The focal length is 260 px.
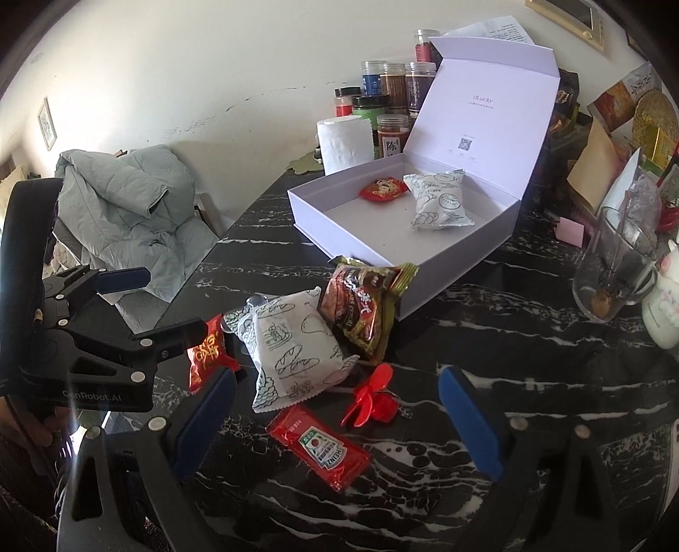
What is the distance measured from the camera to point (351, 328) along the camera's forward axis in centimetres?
21.5

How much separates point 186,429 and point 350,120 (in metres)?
0.428

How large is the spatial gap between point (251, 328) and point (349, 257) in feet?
0.379

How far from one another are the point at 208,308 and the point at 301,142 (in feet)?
1.811

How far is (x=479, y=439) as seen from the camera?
69 mm

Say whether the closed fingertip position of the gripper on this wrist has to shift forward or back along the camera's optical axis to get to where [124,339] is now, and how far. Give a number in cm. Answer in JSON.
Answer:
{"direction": "back", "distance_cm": 3.0}

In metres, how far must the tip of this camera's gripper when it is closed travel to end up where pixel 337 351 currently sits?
0.061

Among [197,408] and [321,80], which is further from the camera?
[321,80]

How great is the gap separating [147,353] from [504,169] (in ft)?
1.357

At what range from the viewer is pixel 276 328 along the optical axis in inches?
7.49

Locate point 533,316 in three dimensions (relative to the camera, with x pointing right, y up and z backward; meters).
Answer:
(0.205, -0.023, -0.215)

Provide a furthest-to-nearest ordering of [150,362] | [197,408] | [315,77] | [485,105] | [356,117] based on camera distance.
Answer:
[315,77] > [356,117] > [485,105] > [150,362] > [197,408]

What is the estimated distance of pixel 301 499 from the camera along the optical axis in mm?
145

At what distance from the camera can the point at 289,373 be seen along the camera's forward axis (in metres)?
0.174

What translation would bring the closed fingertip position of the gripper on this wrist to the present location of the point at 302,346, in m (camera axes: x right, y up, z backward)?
(-0.026, -0.002, -0.056)

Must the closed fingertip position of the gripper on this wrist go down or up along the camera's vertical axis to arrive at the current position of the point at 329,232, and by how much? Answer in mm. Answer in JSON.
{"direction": "up", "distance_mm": 104}

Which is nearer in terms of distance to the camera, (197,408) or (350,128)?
(197,408)

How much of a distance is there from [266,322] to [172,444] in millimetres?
134

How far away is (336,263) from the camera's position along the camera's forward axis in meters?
0.263

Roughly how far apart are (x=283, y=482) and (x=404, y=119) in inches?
20.92

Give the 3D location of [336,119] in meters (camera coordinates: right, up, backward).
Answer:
(-0.001, 0.286, -0.359)

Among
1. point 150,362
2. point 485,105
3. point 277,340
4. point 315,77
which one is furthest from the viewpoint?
point 315,77

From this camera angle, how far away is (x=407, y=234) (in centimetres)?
32.2

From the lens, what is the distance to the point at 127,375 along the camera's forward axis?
3.23 inches

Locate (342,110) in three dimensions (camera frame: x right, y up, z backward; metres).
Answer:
(0.012, 0.415, -0.485)

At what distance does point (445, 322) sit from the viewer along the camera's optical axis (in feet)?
0.759

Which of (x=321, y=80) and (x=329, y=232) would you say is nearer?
(x=329, y=232)
